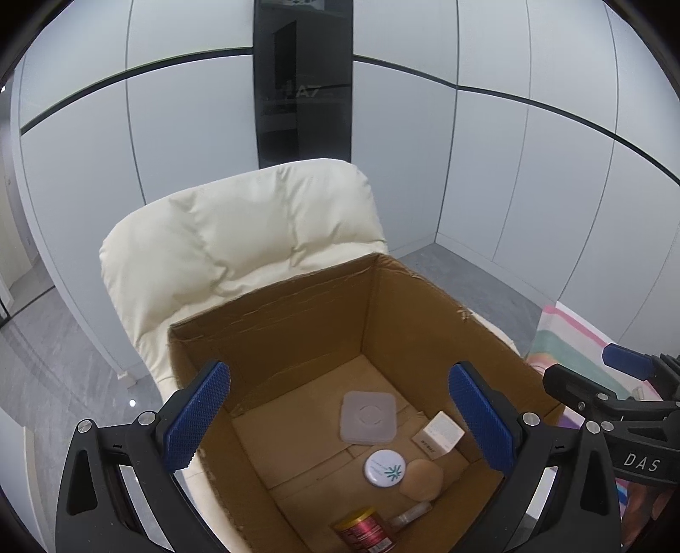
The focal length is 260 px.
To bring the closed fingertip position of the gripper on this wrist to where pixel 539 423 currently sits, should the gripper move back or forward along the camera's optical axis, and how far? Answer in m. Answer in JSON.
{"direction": "back", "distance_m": 0.075}

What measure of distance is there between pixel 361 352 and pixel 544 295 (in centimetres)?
127.2

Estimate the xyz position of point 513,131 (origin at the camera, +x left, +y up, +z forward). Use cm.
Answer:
(-87.4, 77.9, 91.3)

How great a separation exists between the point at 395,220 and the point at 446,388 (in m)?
1.110

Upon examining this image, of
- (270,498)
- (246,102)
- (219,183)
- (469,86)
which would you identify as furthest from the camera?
(469,86)

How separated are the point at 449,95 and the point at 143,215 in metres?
1.465

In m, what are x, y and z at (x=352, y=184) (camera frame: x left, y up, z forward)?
(-0.026, 0.194, 0.468)

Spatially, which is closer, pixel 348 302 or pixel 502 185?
pixel 348 302

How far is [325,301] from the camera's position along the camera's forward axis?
33.9cm

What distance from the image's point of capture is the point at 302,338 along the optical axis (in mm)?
357

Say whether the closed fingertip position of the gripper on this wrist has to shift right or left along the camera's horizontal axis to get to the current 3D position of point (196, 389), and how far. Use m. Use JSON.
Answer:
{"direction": "left", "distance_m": 0.051}

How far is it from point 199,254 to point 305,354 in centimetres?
22.8

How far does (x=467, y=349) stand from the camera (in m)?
0.264

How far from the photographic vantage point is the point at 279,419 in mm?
358

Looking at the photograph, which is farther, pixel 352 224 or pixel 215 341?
pixel 352 224

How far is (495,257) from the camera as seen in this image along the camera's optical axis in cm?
131.6

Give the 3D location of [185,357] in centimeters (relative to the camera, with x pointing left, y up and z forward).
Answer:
(16.0, -7.3, 23.3)

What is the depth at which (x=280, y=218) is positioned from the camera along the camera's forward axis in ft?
1.442

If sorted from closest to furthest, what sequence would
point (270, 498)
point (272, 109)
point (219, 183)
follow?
point (270, 498)
point (219, 183)
point (272, 109)

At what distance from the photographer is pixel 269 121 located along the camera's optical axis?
67.0cm

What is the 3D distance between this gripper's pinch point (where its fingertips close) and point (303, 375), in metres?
0.299

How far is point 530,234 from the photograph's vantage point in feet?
3.543

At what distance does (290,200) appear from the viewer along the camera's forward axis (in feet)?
1.474

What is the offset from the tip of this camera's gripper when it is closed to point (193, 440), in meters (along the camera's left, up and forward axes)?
(0.050, -0.018, -0.062)

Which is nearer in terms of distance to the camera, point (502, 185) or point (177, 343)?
point (177, 343)

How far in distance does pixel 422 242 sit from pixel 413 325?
135.4 cm

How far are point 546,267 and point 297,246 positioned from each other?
1.308m
